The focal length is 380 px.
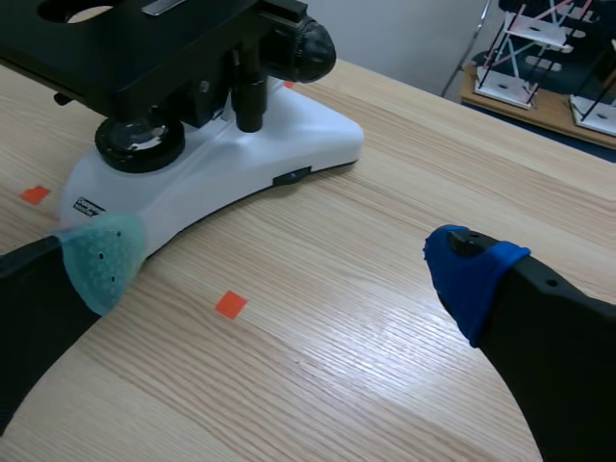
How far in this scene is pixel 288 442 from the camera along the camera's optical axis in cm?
25.5

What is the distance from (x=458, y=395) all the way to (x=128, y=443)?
238 millimetres

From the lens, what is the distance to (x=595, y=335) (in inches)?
2.58

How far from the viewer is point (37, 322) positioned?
86 mm

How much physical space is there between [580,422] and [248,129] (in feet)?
0.94

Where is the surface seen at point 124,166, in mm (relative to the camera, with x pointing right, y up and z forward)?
(-139, 46, 273)

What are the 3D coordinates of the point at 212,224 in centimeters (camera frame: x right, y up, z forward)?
(-9.5, 0.4, 35.0)

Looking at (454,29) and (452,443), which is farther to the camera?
(454,29)

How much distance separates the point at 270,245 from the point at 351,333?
0.349 ft

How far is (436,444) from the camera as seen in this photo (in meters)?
0.27

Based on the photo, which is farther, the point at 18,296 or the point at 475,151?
the point at 475,151

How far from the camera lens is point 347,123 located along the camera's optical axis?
39.9 cm

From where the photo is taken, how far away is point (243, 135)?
33.4cm

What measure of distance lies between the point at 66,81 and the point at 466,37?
148.7 cm

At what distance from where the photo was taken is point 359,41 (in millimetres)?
1255

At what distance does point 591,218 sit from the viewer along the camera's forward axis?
1.376ft

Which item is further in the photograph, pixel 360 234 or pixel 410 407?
pixel 360 234
